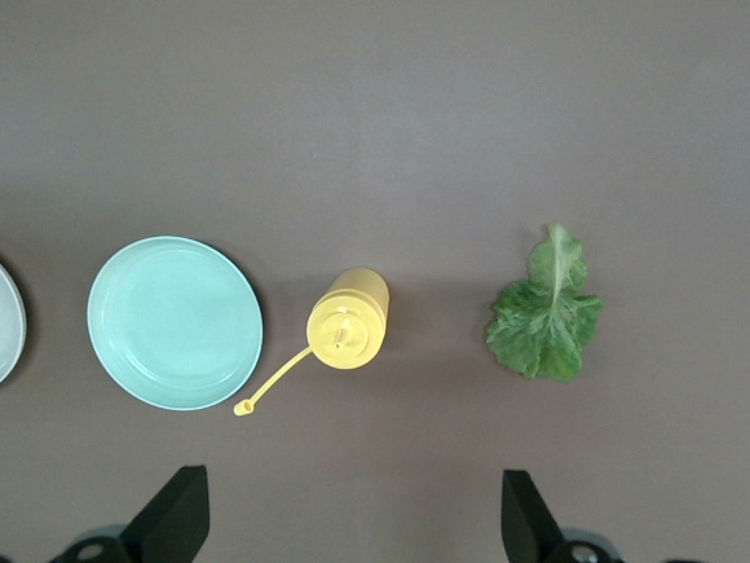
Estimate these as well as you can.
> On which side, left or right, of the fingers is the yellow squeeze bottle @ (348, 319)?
left
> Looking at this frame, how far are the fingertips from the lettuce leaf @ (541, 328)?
~41.4 centimetres
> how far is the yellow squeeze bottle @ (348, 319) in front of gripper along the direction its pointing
~22.9 centimetres
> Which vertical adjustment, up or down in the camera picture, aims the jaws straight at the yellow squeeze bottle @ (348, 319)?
up
